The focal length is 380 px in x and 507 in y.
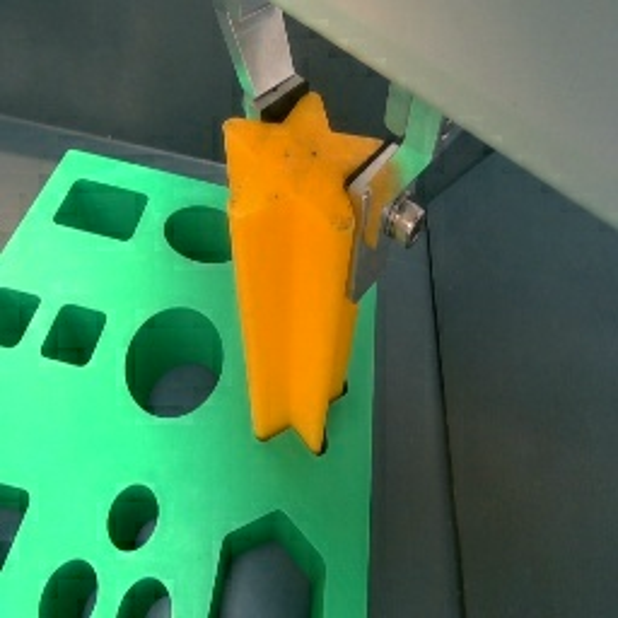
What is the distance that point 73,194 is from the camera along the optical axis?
0.25 meters

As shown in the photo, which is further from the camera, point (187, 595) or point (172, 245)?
point (172, 245)

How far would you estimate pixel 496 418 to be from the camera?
0.23m

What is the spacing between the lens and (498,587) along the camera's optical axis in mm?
197

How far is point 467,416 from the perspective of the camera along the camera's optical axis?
24.7 centimetres

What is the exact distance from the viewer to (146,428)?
17.4 centimetres

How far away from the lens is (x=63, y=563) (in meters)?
0.14

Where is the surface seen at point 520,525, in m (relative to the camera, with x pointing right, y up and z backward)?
(0.118, -0.088, -0.201)

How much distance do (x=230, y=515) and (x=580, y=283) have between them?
0.23 metres

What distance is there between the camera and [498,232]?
287 mm

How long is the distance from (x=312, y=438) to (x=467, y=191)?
241 millimetres

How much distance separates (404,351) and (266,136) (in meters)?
0.20

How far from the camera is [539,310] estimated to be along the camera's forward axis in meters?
0.24

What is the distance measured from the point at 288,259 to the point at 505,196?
0.25 m

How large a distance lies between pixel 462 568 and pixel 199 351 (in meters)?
0.18

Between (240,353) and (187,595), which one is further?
(240,353)

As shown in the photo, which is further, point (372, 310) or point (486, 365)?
point (486, 365)

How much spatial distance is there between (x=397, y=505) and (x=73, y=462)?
178mm

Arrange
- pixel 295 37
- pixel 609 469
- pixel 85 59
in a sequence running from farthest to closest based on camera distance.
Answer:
pixel 85 59
pixel 295 37
pixel 609 469

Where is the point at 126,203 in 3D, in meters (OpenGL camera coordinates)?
(-0.121, 0.054, -0.258)

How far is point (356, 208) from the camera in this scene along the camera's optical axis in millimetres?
106

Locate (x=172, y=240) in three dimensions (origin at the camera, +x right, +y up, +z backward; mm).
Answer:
(-86, 34, -251)

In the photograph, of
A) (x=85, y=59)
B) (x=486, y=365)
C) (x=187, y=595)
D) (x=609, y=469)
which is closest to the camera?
(x=187, y=595)
